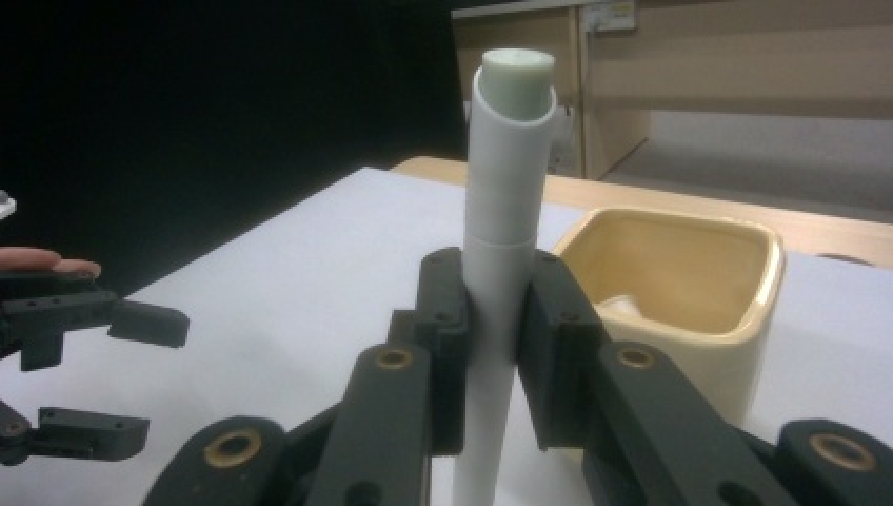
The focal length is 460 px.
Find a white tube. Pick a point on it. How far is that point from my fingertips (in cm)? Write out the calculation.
Where the fingertips would meet: at (482, 279), depth ≈ 11.2 cm
White tube: at (512, 93), depth ≈ 6.7 cm
Ahead = object depth - fingertip depth = 6.7 - 11.2 = -4.5 cm
Right of the fingertips ≈ 0.1 cm
Down from the fingertips ≈ -3.0 cm
Total distance = √(ahead² + right² + down²) = √((-4.5)² + 0.1² + (-3.0)²) = 5.4 cm
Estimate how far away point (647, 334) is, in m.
0.154
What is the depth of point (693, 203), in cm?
45.2
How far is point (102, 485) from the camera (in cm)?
28.0
